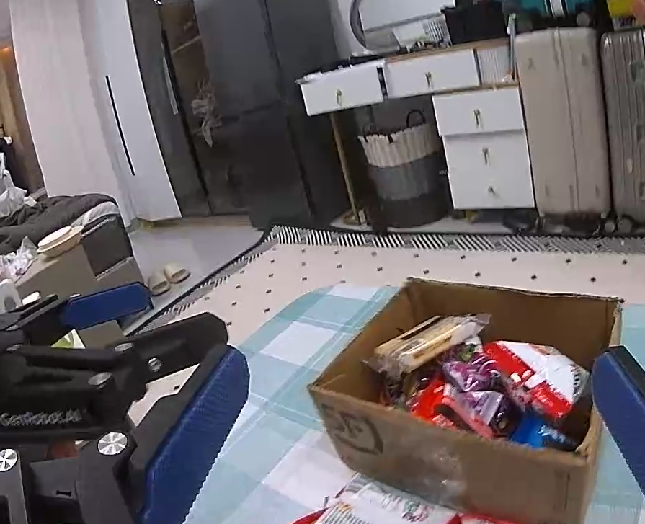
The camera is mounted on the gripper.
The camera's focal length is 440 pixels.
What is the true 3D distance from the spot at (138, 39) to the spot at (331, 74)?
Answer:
Estimated: 2033 millimeters.
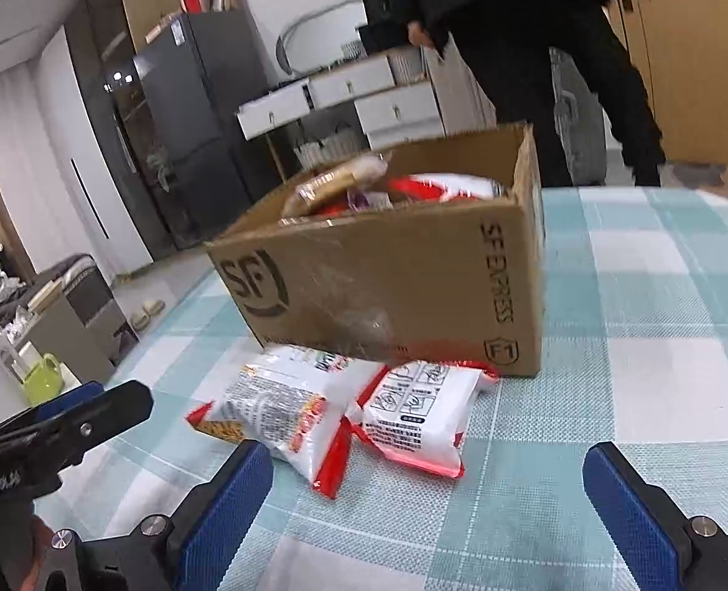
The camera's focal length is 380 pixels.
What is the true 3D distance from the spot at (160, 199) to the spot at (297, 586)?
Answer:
Estimated: 3225 millimeters.
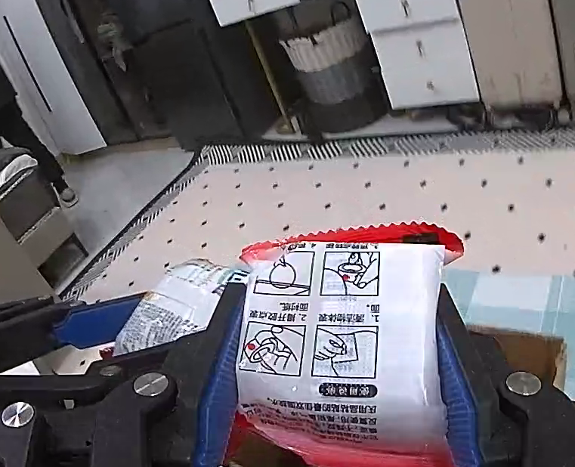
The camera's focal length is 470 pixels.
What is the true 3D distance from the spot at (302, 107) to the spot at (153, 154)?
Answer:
Estimated: 1260 millimeters.
